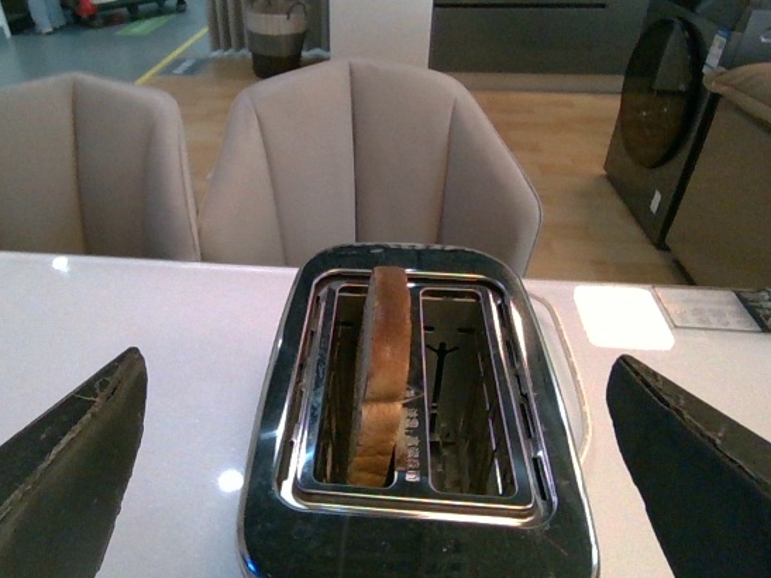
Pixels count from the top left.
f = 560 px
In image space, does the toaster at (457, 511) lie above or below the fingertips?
below
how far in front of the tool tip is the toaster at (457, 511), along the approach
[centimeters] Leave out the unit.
7.1
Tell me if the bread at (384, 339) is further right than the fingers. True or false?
true
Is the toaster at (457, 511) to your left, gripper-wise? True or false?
false
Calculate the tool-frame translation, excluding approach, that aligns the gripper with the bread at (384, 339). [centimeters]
1.7 right / 9.9 down
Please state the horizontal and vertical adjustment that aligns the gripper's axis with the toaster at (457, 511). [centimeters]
4.5 right / 14.4 down
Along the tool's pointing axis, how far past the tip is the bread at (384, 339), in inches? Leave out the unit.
5.1
